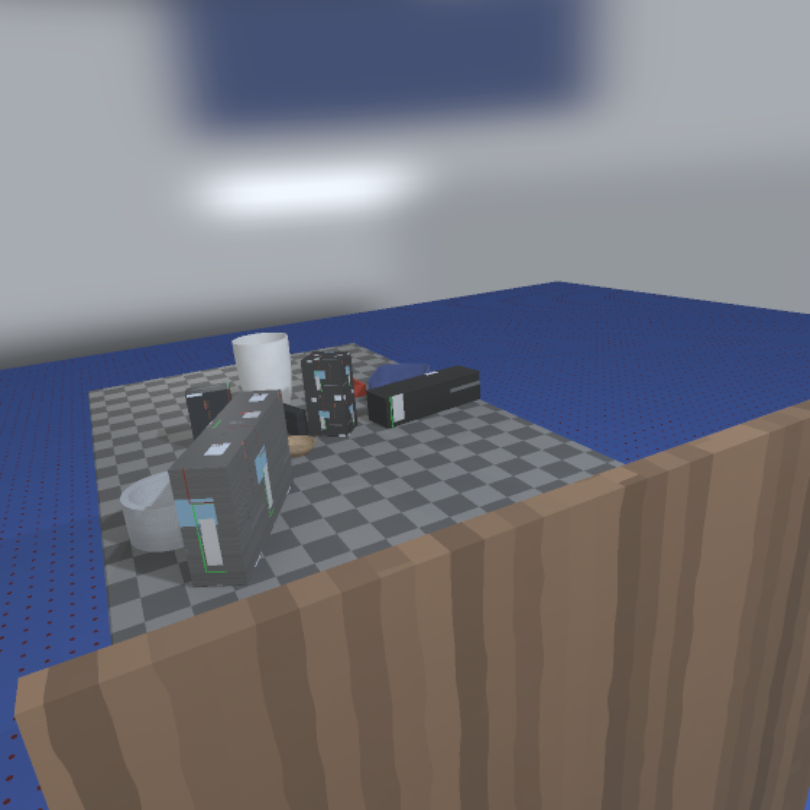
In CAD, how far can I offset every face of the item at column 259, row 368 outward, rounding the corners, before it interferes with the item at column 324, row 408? Approximately 2.8 in
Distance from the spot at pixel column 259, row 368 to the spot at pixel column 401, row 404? Approximately 8.9 in
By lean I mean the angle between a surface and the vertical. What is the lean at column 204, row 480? Approximately 0 degrees
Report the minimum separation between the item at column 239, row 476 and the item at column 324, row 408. Approximately 5.5 in
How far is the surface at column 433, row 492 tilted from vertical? Approximately 90 degrees
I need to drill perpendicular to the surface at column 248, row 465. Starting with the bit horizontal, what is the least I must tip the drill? Approximately 0 degrees
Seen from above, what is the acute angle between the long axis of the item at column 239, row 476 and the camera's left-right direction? Approximately 89 degrees
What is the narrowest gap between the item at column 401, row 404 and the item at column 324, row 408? Approximately 0.9 in
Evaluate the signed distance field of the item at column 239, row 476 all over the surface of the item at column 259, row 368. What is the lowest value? Approximately 8.4 in
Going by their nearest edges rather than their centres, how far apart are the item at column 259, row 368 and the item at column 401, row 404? Approximately 5.3 in
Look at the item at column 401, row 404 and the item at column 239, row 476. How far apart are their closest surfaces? Approximately 7.5 in
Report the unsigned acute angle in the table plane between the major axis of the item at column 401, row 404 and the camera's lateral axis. Approximately 36 degrees
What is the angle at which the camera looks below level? Approximately 19 degrees
